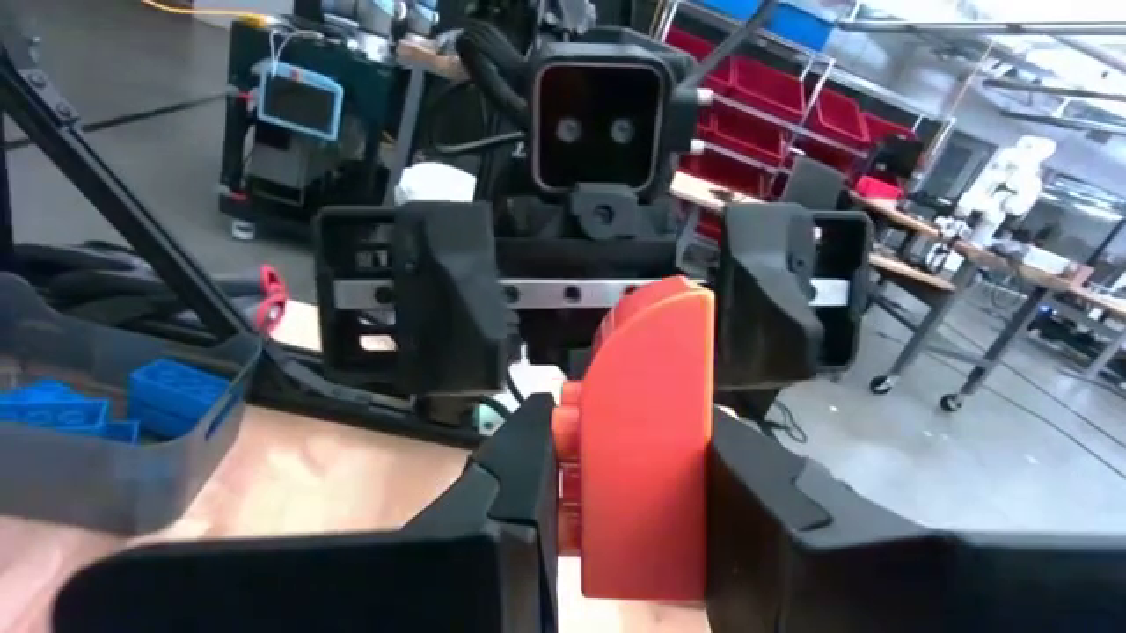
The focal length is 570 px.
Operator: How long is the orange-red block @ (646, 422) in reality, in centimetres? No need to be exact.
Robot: 5
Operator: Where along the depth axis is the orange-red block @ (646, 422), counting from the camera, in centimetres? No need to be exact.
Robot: 8
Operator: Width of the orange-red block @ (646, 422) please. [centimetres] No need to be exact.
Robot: 2
